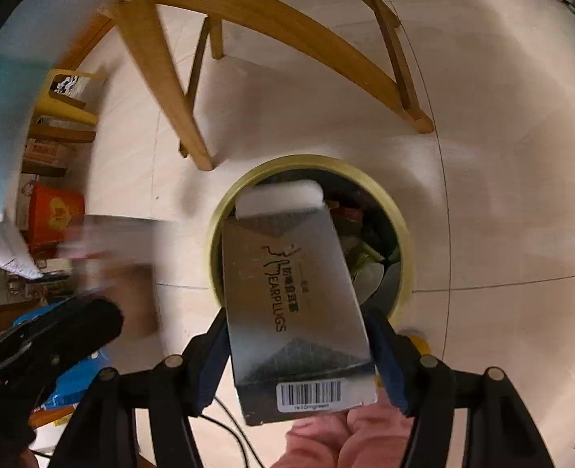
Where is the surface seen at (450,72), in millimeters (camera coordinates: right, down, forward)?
(360, -375, 380)

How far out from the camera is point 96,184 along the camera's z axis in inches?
34.28

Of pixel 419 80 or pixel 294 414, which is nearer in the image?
pixel 294 414

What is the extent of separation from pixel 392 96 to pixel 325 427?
1.893ft

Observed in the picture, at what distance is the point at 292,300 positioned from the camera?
110mm

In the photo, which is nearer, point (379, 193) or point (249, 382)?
point (249, 382)

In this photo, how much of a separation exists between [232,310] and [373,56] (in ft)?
1.995

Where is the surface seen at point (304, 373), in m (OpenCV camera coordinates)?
(0.006, 0.056, 0.089)

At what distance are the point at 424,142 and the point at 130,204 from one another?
35.17 inches

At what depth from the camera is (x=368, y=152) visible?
18.14 inches

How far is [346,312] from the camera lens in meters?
0.104

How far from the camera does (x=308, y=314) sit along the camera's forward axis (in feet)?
0.344

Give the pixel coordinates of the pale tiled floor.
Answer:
[502,211]

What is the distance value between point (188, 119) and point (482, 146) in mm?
546

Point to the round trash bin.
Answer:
[405,227]

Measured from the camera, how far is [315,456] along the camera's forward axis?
30.7cm

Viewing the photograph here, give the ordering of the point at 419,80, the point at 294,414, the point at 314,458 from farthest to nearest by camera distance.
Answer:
the point at 419,80 > the point at 314,458 > the point at 294,414

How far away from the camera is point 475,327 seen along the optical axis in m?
0.378

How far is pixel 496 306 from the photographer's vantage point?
36.1 centimetres
